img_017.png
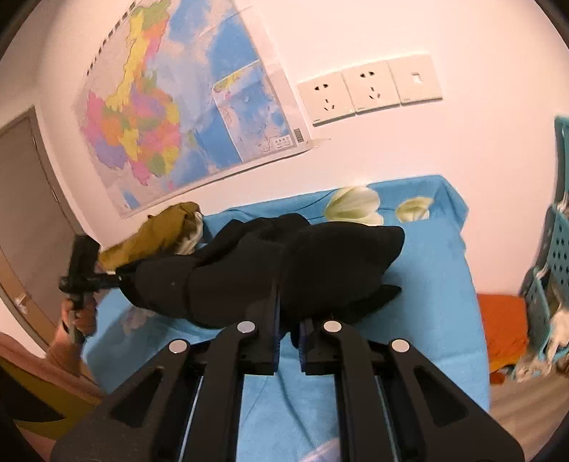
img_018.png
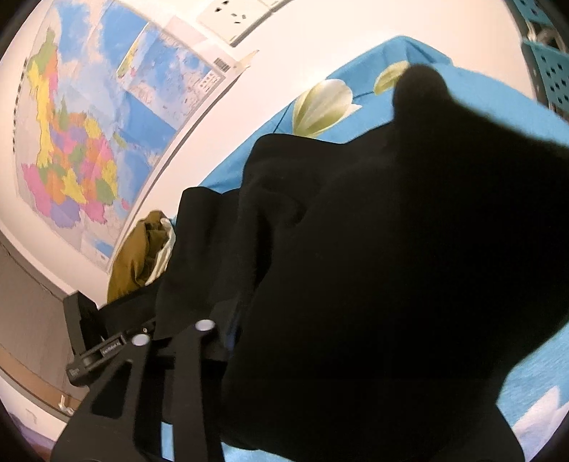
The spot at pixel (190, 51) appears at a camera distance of 25 cm.
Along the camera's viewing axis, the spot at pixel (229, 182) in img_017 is 54 cm out.
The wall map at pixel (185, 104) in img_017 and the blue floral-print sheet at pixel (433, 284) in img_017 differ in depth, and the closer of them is the blue floral-print sheet.
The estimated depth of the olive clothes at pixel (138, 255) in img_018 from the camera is 37 cm.
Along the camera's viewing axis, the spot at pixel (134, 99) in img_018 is 29 cm out.
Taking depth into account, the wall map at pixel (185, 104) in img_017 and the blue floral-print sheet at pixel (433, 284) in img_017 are 59 cm apart.
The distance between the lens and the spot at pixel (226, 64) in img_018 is 27 cm.
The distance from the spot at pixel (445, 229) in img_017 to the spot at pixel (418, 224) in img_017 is 5 cm.
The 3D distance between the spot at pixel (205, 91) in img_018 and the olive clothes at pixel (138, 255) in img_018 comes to 33 cm.
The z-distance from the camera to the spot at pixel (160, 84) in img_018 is 28 cm.
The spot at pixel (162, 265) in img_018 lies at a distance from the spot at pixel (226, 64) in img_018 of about 39 cm.
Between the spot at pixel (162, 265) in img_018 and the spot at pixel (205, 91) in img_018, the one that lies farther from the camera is the spot at pixel (162, 265) in img_018.
